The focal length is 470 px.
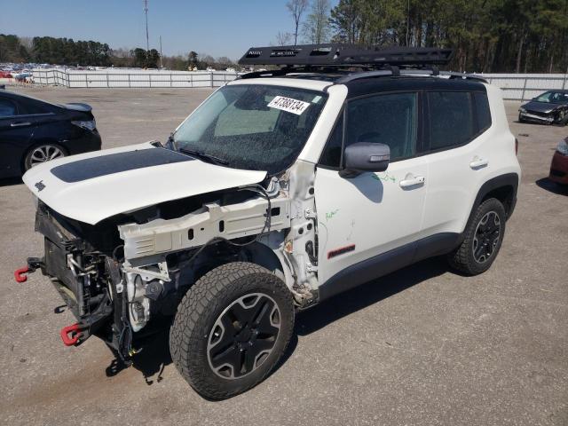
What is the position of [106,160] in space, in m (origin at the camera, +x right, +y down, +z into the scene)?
(-1.27, -0.38, 3.36)

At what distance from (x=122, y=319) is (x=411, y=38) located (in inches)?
2466

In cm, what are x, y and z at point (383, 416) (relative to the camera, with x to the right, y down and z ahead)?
(60, 122, 281)

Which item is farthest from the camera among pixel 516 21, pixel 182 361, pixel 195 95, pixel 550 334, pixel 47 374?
pixel 516 21

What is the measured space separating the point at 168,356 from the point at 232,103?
2060 millimetres

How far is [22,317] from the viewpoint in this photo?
12.4ft

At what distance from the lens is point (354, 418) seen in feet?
9.14

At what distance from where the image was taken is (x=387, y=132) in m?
3.53

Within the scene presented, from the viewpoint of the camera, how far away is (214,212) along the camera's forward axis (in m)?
2.67

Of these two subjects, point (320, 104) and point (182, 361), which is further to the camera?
point (320, 104)

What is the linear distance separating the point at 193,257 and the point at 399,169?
1.73m

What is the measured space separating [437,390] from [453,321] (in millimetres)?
974

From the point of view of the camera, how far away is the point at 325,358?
132 inches

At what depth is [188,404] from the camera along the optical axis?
9.41 feet

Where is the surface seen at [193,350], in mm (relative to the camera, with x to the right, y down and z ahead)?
(-504, 767, 2625)

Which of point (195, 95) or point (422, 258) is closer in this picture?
point (422, 258)

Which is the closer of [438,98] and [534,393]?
[534,393]

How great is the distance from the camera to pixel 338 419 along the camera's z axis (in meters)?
2.78

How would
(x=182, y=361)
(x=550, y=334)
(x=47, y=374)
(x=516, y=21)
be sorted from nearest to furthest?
(x=182, y=361) < (x=47, y=374) < (x=550, y=334) < (x=516, y=21)

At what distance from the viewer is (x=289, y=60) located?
3.89 metres

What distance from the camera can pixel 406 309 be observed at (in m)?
4.07

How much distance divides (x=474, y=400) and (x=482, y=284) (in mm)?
1859

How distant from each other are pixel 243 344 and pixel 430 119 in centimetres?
234
